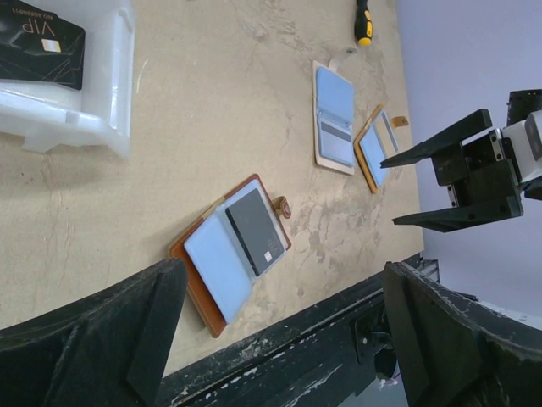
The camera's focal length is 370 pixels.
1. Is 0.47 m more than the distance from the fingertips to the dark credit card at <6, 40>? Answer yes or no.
Yes.
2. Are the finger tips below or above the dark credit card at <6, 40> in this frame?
Below.
